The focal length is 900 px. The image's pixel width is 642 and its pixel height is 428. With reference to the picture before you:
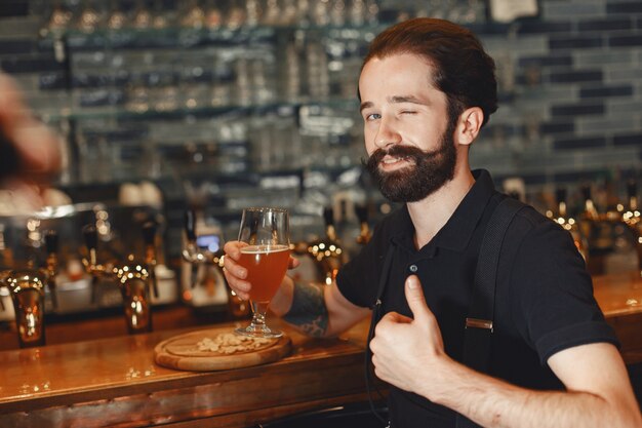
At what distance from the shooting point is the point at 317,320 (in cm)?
242

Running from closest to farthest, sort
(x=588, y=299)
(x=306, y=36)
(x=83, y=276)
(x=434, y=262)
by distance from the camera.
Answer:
(x=588, y=299), (x=434, y=262), (x=83, y=276), (x=306, y=36)

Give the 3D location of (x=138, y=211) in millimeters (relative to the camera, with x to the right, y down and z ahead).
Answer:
(-906, -10, 4492)

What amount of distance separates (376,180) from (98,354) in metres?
0.91

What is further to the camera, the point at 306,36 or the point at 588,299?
the point at 306,36

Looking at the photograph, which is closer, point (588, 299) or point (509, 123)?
point (588, 299)

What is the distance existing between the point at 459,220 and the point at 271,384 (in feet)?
2.07

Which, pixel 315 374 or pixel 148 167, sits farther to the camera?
pixel 148 167

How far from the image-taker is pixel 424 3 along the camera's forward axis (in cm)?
496

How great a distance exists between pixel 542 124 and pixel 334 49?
1.42 metres

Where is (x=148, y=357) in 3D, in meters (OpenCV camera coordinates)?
(-0.44, 0.37, 2.30)

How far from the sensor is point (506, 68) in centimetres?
517

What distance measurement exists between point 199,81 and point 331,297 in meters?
2.73

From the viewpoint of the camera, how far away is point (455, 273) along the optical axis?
6.47 feet

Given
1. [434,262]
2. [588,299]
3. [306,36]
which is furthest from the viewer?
[306,36]

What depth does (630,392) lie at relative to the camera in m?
1.58

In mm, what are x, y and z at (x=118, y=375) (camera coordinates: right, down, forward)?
(-479, 381, 2135)

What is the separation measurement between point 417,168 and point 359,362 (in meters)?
0.60

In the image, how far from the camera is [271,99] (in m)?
4.80

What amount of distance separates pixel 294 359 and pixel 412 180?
57 cm

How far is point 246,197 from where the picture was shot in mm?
5082

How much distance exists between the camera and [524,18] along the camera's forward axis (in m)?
5.43

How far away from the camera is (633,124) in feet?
18.9
